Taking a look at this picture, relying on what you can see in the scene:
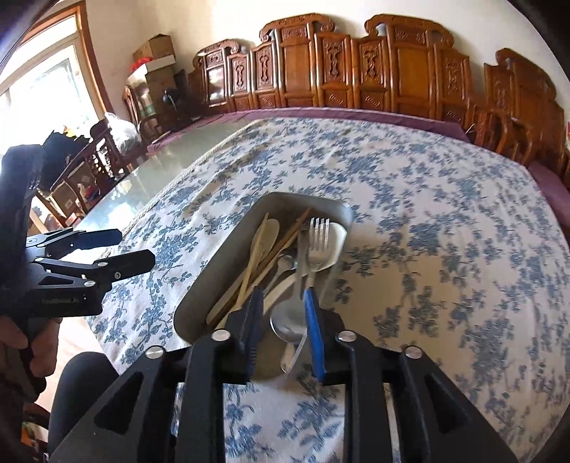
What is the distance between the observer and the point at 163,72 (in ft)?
4.223

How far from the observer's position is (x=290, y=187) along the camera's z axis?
38.3cm

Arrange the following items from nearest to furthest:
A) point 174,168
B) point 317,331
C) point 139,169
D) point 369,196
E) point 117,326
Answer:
point 317,331 < point 117,326 < point 369,196 < point 174,168 < point 139,169

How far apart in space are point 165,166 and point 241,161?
1.034 feet

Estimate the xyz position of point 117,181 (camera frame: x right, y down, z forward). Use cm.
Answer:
(-102.9, -36.7, 103.1)

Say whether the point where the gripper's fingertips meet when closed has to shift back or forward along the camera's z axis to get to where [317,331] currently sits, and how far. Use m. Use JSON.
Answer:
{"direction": "back", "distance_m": 0.045}

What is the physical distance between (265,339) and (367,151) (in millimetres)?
429

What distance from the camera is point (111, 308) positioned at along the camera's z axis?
26.0 cm

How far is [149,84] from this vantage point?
4.051ft

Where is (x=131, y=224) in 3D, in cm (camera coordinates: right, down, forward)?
(-34.5, -3.5, 40.9)

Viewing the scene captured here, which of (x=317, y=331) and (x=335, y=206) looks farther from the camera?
(x=335, y=206)

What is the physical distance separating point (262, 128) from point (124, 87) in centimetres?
171.4

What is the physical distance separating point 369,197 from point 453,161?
0.941 feet

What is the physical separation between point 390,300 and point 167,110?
2019 mm

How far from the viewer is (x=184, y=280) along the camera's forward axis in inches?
10.75

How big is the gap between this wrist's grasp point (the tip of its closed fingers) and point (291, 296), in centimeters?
9.0

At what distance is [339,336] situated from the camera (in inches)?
3.07

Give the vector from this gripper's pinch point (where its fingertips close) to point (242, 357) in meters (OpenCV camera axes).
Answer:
(-0.016, 0.006, -0.059)

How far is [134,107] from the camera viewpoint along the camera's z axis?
1.291m

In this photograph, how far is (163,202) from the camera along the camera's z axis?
43.9 centimetres

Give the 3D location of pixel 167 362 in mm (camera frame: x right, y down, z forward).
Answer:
(-43, 45, 64)

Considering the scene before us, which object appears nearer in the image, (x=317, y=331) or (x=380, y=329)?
(x=317, y=331)

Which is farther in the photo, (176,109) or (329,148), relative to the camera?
(176,109)

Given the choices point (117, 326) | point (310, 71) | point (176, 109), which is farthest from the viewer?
point (176, 109)

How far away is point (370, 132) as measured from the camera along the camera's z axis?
0.512m

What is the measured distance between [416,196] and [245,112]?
1.435m

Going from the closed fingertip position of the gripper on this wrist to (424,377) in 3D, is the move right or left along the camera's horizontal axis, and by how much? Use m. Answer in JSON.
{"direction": "right", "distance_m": 0.047}
